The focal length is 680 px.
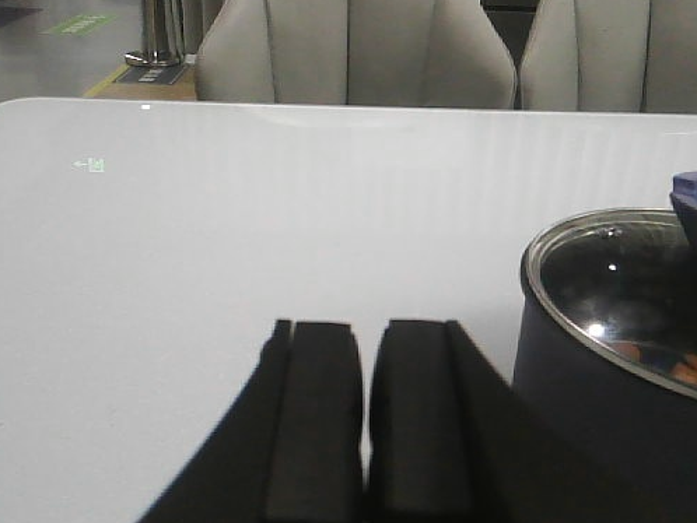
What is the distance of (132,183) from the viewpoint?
2.043ft

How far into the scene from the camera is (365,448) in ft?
1.031

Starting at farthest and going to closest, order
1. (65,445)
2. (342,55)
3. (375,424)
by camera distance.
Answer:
(342,55) > (65,445) > (375,424)

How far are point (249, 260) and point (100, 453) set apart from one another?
7.67 inches

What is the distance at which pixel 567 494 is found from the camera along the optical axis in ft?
0.235

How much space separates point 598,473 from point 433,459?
20 mm

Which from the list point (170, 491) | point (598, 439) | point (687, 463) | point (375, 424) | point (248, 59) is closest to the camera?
point (170, 491)

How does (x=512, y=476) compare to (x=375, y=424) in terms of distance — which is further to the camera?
(x=375, y=424)

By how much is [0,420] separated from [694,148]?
2.352ft

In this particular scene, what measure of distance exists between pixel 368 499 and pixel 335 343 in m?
0.027

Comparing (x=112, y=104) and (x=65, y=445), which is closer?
(x=65, y=445)

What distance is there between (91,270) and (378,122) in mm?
417

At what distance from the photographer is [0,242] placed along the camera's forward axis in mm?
521

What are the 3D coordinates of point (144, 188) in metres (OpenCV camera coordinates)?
(-0.182, -0.066, 0.615)

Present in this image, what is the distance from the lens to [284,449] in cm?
8.4

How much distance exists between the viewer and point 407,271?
501 millimetres

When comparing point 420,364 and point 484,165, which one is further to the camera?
point 484,165

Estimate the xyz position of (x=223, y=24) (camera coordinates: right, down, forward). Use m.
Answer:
(-0.186, -0.351, 0.999)

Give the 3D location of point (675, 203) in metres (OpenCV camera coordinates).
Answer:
(0.142, -0.025, 0.296)

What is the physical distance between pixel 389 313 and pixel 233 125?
15.90 inches

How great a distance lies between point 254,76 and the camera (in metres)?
1.034

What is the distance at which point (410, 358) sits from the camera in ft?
0.344

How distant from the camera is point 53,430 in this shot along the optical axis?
35.5 centimetres
